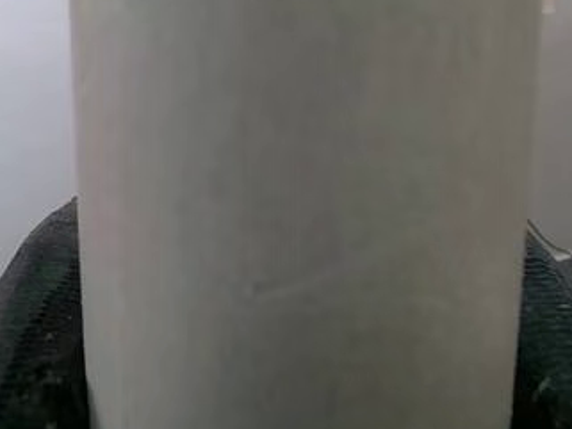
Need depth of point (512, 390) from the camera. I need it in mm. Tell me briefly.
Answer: The camera sees point (512, 390) at a depth of 65 mm.
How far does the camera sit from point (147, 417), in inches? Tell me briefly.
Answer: The camera is separated from point (147, 417) by 2.2 in.
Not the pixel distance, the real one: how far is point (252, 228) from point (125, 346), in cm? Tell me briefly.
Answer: The direct distance between point (252, 228) and point (125, 346) works out to 1.4 cm.
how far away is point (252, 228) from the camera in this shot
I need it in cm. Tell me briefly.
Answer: Point (252, 228) lies at roughly 5.3 cm from the camera.
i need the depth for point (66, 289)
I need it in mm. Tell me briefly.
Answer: Point (66, 289) appears at a camera distance of 67 mm.
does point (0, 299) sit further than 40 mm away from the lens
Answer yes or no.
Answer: yes
